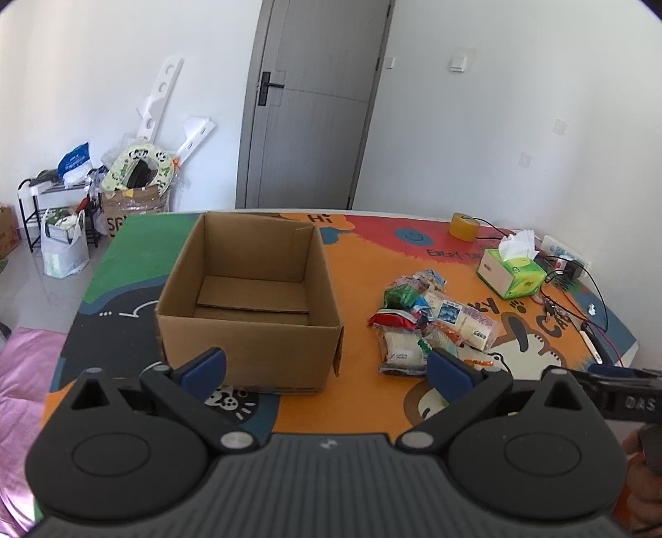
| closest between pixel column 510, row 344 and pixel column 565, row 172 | pixel column 510, row 344 |
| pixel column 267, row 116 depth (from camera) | 1.75m |
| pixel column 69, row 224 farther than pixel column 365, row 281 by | 0.75m |
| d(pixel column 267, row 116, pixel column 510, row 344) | 1.88m |
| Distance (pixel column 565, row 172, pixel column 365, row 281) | 0.83m |
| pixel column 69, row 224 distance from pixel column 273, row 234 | 1.62m |
